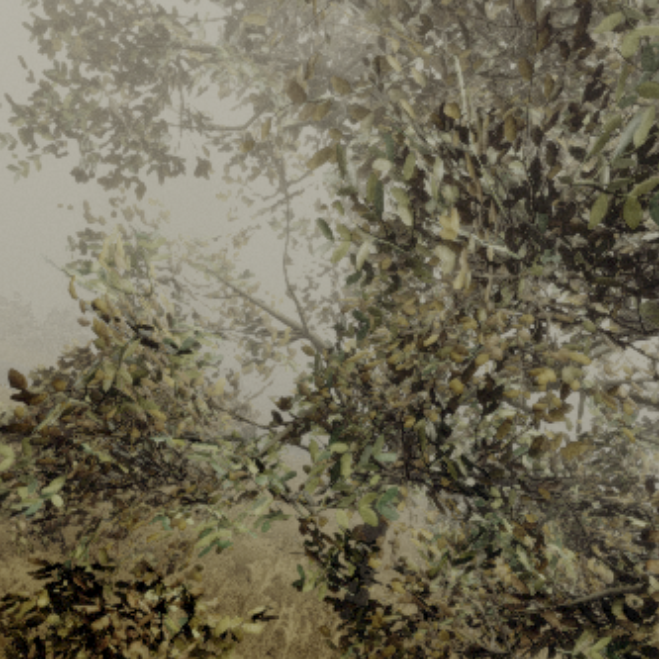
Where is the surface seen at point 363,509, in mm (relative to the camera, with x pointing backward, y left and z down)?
(-3851, -206, 1150)

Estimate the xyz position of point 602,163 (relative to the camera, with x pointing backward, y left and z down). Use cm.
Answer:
(-336, -131, -76)

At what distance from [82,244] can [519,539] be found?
715 centimetres

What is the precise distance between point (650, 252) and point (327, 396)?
2.51 meters

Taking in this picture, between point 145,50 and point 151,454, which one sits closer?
point 151,454

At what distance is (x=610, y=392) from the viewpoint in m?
3.84

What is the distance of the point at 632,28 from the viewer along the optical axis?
3513 millimetres

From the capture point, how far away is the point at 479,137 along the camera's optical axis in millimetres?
3440

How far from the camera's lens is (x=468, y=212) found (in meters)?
4.02

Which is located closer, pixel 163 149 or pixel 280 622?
pixel 280 622

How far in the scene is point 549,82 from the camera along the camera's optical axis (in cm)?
346

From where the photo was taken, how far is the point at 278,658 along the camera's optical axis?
6.86 m

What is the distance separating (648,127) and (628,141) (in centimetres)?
9

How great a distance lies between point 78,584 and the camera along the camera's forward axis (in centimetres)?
239

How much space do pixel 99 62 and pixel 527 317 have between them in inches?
263

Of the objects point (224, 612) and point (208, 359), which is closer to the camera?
point (208, 359)

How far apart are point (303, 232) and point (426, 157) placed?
8.34 m

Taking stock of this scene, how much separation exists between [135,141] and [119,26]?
1.28m

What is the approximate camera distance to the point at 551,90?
349cm

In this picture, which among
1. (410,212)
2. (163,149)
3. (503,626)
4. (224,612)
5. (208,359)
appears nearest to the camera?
(410,212)

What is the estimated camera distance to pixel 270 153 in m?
8.65

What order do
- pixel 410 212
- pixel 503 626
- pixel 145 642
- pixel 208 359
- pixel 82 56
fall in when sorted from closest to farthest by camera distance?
pixel 145 642 < pixel 410 212 < pixel 503 626 < pixel 208 359 < pixel 82 56
